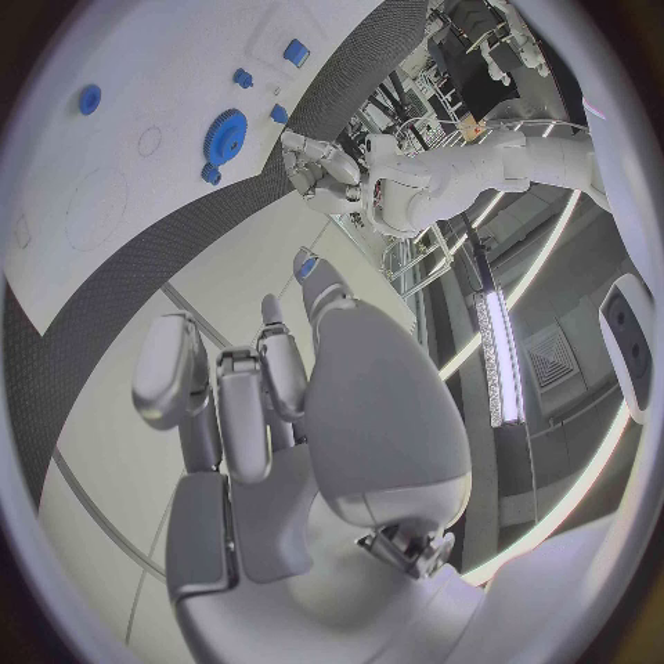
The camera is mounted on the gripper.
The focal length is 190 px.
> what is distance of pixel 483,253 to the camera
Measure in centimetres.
54.8 centimetres.
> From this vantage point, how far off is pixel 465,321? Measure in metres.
Its depth is about 2.163 metres.
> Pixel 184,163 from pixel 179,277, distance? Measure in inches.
Close to 25.9 inches.
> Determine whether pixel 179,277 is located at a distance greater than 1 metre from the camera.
nope
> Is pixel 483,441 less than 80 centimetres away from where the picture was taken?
nope
